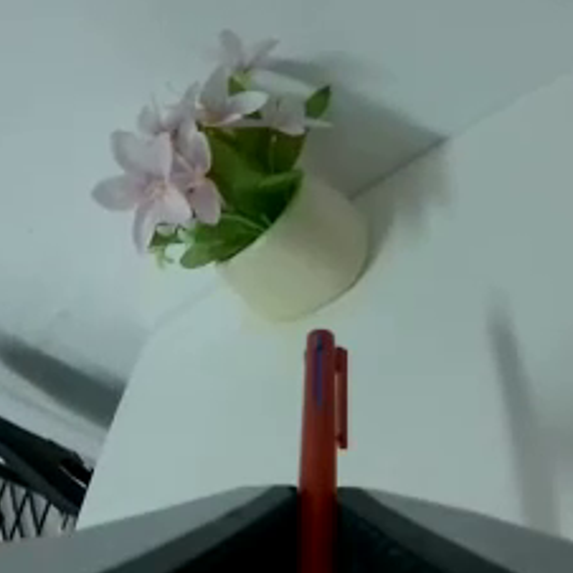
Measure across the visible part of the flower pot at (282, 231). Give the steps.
True size ≈ 7.4 cm
Edge pixels: (272, 227), (343, 292)
Size in pixels = √((343 - 272)² + (292 - 227)²) = 96 px
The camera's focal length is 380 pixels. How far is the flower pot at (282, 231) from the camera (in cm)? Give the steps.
Depth = focal length · true size / size in pixels = 380 · 7.4 / 96 = 29.3 cm
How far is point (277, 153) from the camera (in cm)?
27.2
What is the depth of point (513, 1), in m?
0.23
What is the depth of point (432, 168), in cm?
31.4
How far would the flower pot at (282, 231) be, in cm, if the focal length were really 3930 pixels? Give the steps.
Depth = focal length · true size / size in pixels = 3930 · 7.4 / 96 = 302.9 cm
